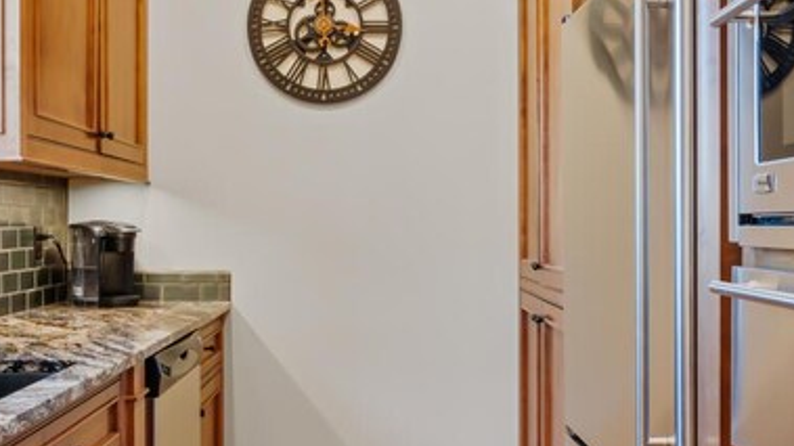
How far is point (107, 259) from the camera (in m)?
3.361
